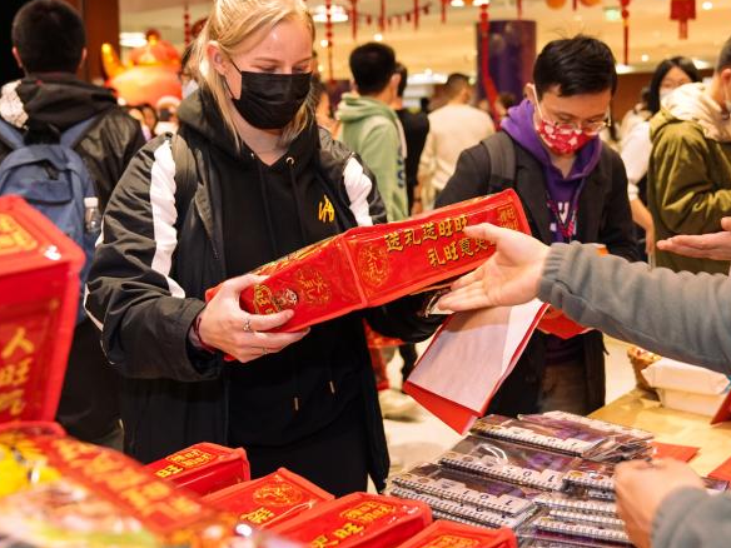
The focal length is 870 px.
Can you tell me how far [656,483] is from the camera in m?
0.89

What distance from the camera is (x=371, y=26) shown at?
566 inches

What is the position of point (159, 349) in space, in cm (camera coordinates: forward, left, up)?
(145, 34, -12)

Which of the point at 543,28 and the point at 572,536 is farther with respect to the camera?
the point at 543,28

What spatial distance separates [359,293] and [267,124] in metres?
0.46

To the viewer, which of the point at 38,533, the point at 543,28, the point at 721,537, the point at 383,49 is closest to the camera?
the point at 38,533

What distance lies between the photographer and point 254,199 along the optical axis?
5.48ft

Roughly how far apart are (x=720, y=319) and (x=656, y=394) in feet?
3.72

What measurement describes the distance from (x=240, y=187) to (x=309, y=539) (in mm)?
843

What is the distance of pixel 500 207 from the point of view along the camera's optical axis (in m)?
1.67

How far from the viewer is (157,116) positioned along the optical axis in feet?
20.3

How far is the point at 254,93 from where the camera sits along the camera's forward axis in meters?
1.63

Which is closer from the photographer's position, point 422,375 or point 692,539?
point 692,539

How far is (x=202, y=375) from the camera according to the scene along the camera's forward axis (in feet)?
4.80

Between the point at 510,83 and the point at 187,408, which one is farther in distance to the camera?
the point at 510,83

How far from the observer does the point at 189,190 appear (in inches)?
63.1

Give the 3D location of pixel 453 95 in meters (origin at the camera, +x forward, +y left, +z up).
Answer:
(6.73, -0.69, 1.39)

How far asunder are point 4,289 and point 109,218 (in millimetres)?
963

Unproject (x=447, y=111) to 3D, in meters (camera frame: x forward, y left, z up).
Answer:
(5.73, -0.54, 1.08)

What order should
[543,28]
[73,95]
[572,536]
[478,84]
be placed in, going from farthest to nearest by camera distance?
[543,28], [478,84], [73,95], [572,536]

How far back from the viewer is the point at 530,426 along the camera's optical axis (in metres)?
1.67

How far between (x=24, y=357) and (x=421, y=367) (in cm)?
101

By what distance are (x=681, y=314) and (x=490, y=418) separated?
0.59 meters
